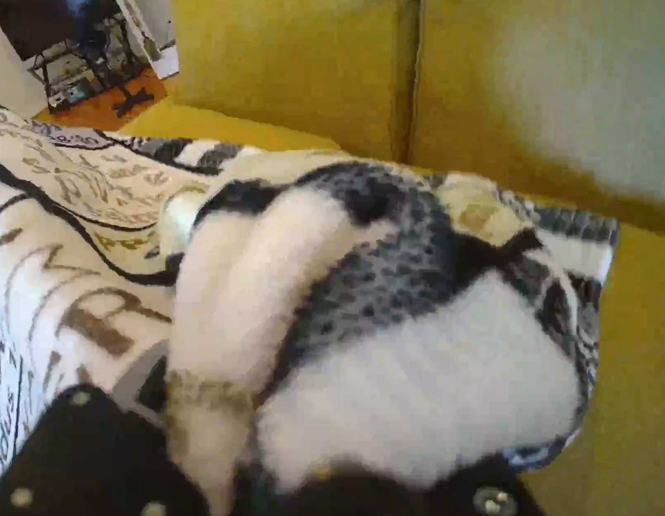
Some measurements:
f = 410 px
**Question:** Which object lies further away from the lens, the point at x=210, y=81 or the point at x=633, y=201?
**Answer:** Given the point at x=210, y=81 and the point at x=633, y=201, the farther one from the lens is the point at x=210, y=81.

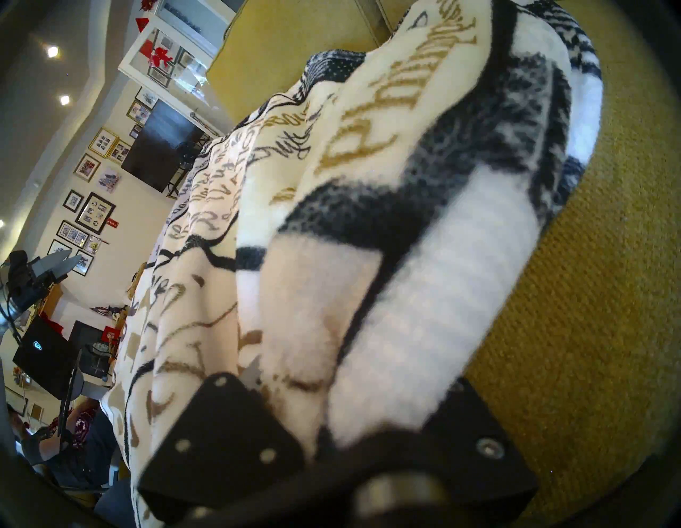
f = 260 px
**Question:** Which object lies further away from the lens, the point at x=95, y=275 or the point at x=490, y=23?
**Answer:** Given the point at x=95, y=275 and the point at x=490, y=23, the farther one from the lens is the point at x=95, y=275.

